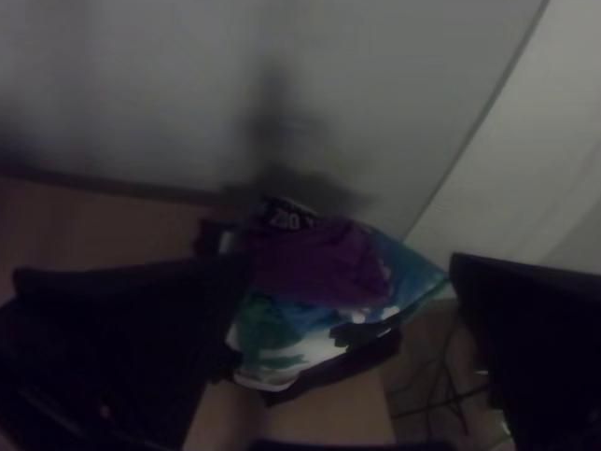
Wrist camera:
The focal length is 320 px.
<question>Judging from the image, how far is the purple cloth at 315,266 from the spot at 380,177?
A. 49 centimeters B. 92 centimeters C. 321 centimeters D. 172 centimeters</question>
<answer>A</answer>
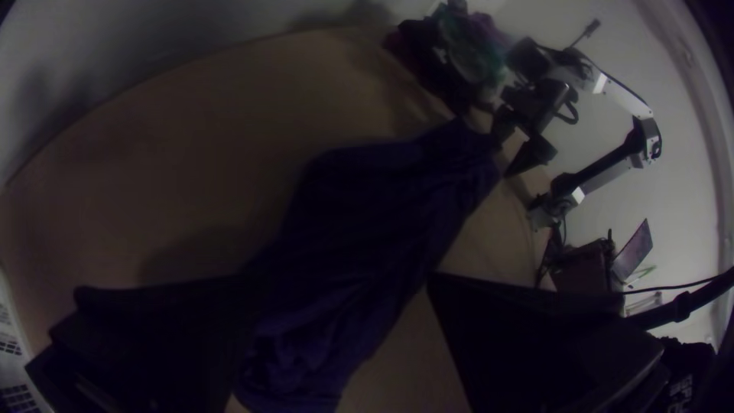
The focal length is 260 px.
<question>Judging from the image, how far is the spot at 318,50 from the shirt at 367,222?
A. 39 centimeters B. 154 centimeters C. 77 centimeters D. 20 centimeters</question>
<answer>A</answer>
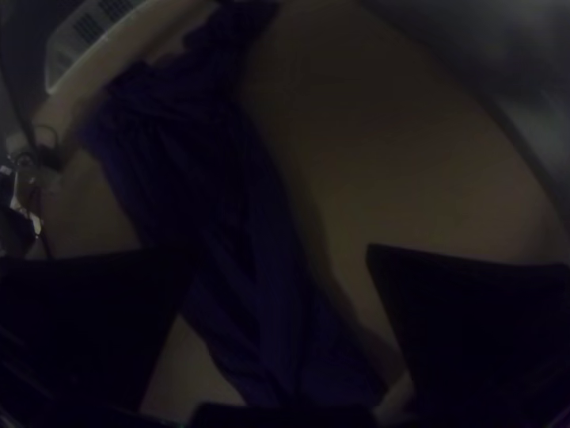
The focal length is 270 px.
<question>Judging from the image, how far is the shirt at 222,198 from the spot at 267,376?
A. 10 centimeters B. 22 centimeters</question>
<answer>B</answer>
